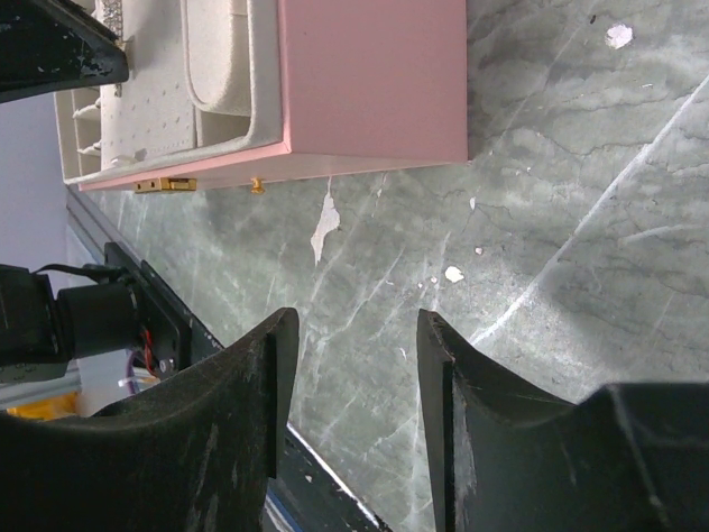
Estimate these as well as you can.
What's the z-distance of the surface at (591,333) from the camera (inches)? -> 5.9 in
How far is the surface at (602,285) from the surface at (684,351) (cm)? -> 2.8 cm
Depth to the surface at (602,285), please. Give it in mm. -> 145 mm
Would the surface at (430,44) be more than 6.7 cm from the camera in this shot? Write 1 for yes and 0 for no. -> 1
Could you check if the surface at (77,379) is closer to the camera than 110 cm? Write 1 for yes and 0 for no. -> 1
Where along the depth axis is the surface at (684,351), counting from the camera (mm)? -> 130 mm
